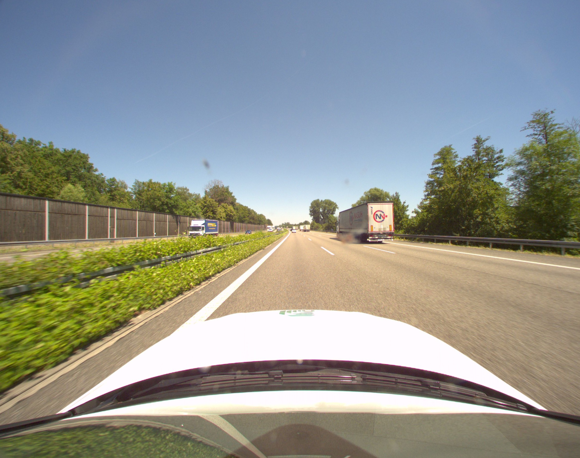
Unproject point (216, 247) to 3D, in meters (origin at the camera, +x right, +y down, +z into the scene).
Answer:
(-4.00, 1.03, 11.21)

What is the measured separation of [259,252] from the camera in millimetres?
14892

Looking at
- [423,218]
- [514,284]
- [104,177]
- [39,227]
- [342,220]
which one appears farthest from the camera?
[104,177]

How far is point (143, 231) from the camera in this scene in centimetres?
3506

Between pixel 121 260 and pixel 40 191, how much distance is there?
4055 cm

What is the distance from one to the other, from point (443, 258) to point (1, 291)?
1357 centimetres

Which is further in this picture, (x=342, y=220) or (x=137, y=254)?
(x=342, y=220)

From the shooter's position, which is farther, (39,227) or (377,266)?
(39,227)

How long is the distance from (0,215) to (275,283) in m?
26.7

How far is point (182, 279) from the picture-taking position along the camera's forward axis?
5643mm

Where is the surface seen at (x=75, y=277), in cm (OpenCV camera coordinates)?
(-408, 92, 405)

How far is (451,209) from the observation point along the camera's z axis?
2198 centimetres

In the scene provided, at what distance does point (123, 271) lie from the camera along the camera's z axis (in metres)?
5.26

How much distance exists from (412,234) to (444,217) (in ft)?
11.9

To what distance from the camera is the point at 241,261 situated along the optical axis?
35.9 feet

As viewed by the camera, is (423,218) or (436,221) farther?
(423,218)

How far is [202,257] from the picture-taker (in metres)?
9.05

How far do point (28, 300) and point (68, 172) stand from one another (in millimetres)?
61156

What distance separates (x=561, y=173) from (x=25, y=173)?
59927mm

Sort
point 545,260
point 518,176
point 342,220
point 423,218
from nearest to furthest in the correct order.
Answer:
point 545,260
point 518,176
point 423,218
point 342,220

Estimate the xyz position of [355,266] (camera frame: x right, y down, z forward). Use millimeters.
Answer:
(2419, 1540, 8621)

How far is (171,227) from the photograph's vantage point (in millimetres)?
42850

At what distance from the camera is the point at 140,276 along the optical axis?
17.1 ft
